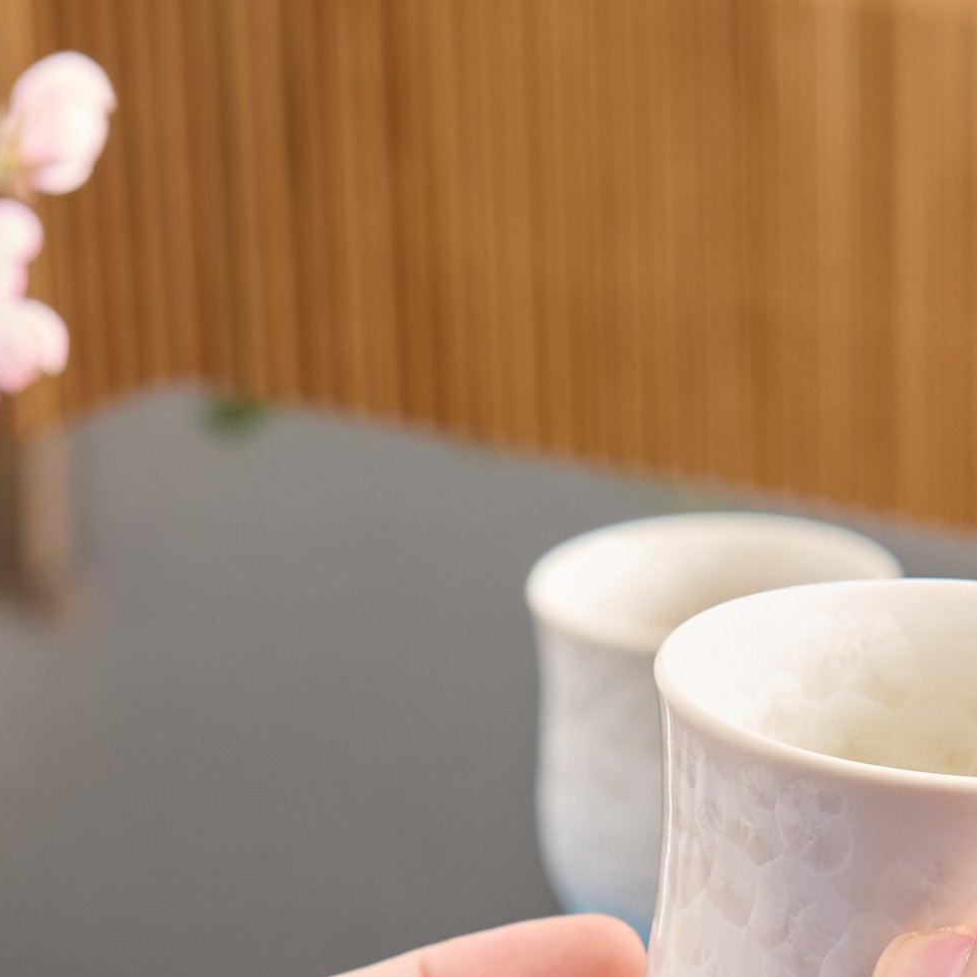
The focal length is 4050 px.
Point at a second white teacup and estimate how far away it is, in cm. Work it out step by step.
Pixel: (616, 675)
Edge pixels: (552, 889), (725, 511)
Span in the image = sqrt((725 - 552)^2 + (889 - 511)^2) = 416 px
Real span: about 8.4 cm
Distance from the camera = focal length * real span / span in the image = 4050 * 8.4 / 416 = 81.8 cm
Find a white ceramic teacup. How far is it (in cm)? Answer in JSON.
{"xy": [865, 850], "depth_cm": 50.2}
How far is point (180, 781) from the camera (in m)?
0.96
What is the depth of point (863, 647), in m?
0.55
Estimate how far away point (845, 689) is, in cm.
55.6
